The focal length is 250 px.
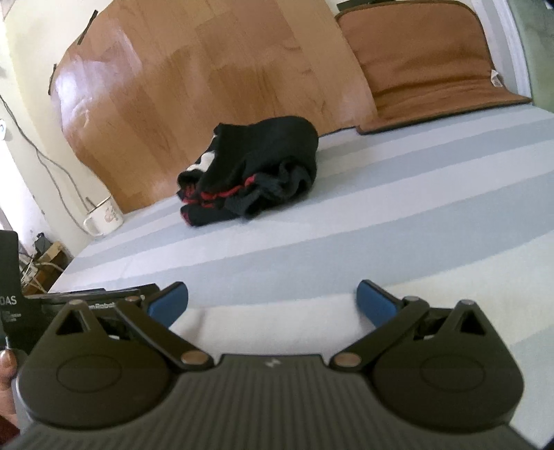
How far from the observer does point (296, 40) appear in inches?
16.57

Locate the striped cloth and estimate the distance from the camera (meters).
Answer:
[381, 225], 0.190 meters

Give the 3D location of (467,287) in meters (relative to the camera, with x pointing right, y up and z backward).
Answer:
(0.111, -0.038, -0.111)

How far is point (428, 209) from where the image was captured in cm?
17.6

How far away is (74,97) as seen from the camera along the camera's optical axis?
1.593 feet

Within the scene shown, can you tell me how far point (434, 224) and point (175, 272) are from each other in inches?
10.20

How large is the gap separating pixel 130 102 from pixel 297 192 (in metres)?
0.513

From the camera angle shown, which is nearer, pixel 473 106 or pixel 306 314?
pixel 306 314

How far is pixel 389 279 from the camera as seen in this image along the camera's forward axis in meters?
0.146

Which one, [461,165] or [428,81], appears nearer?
[461,165]

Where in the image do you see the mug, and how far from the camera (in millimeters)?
[104,216], 591 millimeters

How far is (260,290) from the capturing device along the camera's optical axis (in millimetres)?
191

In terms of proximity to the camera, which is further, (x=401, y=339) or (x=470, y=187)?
(x=470, y=187)

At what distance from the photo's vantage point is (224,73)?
18.77 inches

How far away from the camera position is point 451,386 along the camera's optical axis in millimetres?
38

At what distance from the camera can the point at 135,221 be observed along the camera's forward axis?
0.578 m

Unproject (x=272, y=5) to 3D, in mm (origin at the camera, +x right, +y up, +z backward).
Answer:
(0, 438, -379)

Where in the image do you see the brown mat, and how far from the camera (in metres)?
(422,59), 0.369 metres

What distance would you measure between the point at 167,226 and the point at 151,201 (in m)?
0.317

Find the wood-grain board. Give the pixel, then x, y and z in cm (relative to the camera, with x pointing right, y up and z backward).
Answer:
(208, 87), at (-14.2, 29.7, -49.6)

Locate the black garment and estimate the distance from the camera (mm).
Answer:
(256,170), 285 mm

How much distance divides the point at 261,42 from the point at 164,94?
0.815ft
